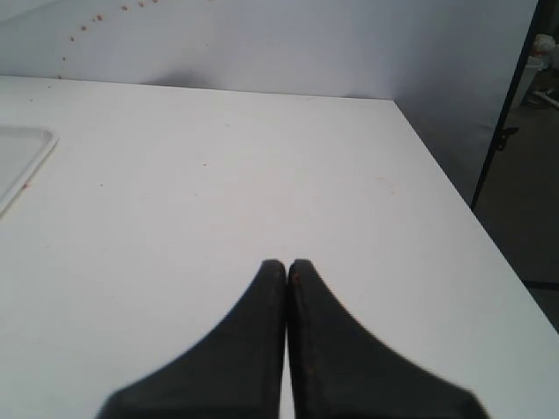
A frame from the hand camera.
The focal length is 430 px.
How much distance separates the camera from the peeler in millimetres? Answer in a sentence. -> This photo doesn't show any peeler.
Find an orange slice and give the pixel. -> I'd need a view that shows the orange slice, and this one doesn't.
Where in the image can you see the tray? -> (18, 160)
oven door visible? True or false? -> False.
